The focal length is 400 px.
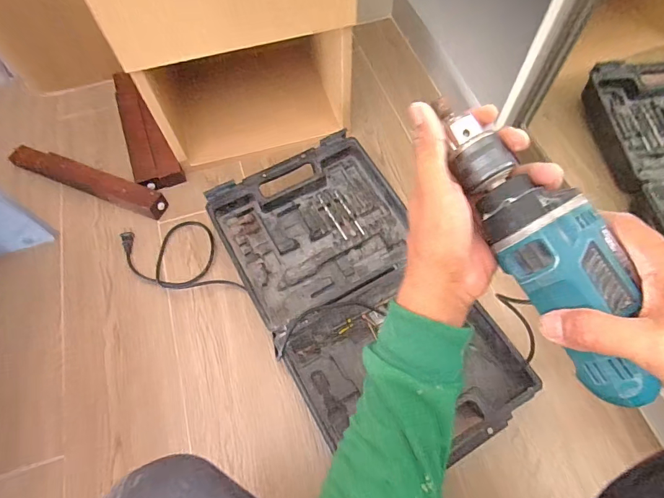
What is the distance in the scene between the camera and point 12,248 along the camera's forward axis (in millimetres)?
835

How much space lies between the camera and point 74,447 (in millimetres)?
658

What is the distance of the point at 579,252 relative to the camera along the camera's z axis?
27.2 cm

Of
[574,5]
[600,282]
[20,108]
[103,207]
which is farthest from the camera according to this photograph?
[20,108]

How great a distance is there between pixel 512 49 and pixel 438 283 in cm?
89.3

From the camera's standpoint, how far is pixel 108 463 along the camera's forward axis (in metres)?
0.644

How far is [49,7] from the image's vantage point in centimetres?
108.7

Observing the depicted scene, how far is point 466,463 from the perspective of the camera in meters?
0.643

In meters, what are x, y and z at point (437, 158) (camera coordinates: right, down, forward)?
(0.077, -0.066, 0.291)

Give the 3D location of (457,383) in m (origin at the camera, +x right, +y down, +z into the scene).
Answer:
(0.099, 0.106, 0.314)

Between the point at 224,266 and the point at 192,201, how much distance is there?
7.32 inches

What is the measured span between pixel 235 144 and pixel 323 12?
0.368 meters

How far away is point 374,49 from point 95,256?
0.893 meters

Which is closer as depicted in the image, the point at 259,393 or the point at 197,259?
the point at 259,393

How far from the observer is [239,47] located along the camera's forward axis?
75.8cm

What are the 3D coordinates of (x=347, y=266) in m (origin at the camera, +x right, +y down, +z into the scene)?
(0.030, 0.033, 0.785)

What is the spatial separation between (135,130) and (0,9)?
20.40 inches

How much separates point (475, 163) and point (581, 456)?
0.598m

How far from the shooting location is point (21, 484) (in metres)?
0.635

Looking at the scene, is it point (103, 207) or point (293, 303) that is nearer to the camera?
point (293, 303)

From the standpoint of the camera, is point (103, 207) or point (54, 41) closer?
point (103, 207)

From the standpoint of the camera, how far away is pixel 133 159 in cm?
91.1

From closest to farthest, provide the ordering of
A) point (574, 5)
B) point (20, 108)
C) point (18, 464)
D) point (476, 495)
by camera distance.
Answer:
point (574, 5) < point (476, 495) < point (18, 464) < point (20, 108)
